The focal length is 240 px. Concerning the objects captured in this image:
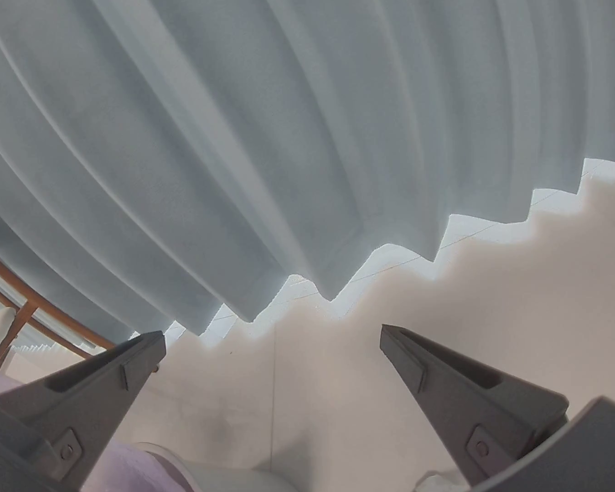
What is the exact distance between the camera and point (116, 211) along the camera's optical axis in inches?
14.13

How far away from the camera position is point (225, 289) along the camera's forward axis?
0.448m

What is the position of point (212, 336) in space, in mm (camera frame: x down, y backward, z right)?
(242, -574, -242)

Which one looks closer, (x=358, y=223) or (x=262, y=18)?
(x=262, y=18)

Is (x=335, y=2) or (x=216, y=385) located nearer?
(x=335, y=2)

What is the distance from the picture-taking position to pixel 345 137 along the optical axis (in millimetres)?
320

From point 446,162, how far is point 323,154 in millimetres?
229

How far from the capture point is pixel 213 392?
0.456 m

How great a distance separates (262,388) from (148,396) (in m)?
0.364

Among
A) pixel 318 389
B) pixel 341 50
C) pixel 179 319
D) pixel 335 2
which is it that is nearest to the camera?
pixel 335 2

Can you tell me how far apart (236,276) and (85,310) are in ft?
1.805

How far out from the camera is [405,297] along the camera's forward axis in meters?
0.449

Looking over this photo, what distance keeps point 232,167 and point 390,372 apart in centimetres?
39.8

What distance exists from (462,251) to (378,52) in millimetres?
404

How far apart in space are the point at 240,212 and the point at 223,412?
16.16 inches

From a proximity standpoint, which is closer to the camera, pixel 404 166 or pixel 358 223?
pixel 404 166

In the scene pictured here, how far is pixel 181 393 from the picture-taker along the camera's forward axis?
18.86 inches

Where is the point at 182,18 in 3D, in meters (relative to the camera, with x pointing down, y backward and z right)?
(-0.237, -0.155, -0.124)

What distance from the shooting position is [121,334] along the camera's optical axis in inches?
25.26

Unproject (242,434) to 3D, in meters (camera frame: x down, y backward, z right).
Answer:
(0.359, -0.373, -0.108)

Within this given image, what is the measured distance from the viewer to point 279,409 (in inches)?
15.58

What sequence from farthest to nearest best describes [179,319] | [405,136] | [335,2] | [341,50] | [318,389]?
[179,319] > [318,389] > [405,136] > [341,50] > [335,2]

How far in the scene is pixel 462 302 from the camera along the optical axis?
1.274 feet
